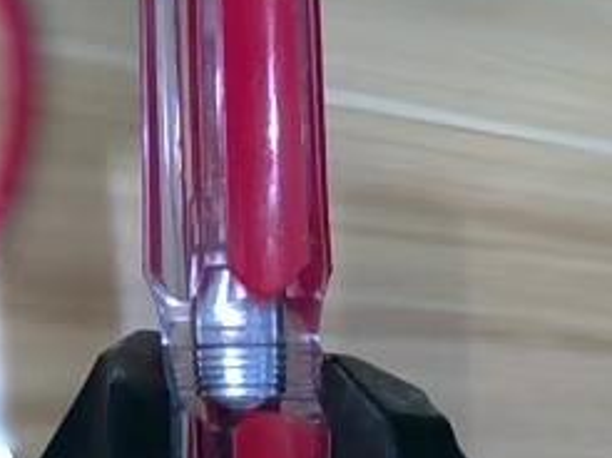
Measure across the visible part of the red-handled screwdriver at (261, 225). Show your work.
Real span ≈ 2.3 cm
Edges: (144, 228), (326, 224)
Span in pixels = √((326 − 144)² + (228 − 224)²) = 182 px
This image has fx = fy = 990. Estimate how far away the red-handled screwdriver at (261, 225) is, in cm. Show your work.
Depth = focal length × real span ÷ span in pixels = 990 × 2.3 ÷ 182 = 12.5 cm
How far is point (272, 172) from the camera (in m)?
0.118
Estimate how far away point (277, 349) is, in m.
0.117
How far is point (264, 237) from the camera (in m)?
0.117
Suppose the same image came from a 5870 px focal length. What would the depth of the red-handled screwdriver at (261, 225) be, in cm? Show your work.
Depth = focal length × real span ÷ span in pixels = 5870 × 2.3 ÷ 182 = 74.2 cm
